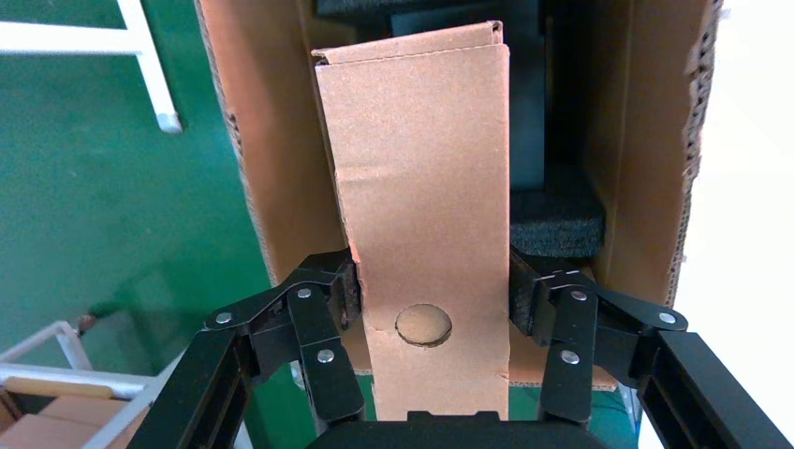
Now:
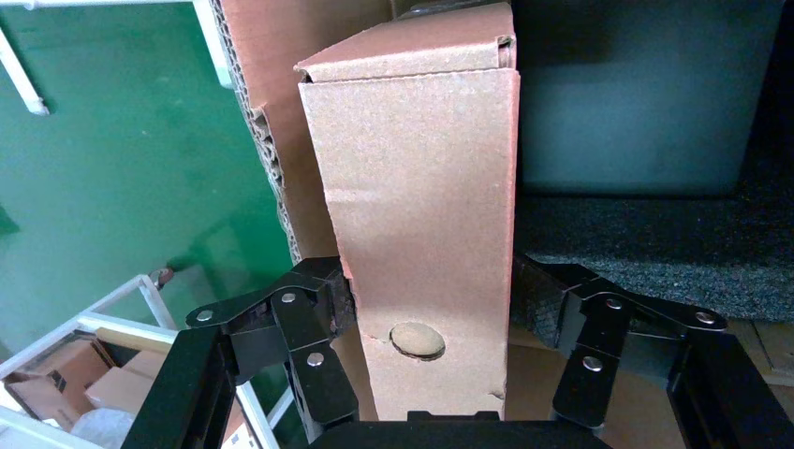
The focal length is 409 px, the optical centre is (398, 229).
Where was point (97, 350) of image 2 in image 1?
[4, 402]
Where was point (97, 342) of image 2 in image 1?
[5, 394]
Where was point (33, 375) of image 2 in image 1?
out of view
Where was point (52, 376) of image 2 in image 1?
out of view
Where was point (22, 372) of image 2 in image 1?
out of view
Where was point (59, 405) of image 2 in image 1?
out of view
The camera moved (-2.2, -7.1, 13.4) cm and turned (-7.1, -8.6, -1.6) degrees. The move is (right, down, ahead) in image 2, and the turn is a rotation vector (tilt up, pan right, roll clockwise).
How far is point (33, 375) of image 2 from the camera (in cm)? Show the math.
Same point in image 1: out of view, so can't triangulate
Estimated depth ≈ 125.4 cm
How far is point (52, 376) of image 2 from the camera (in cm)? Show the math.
Same point in image 1: out of view, so can't triangulate
Estimated depth ≈ 126.1 cm
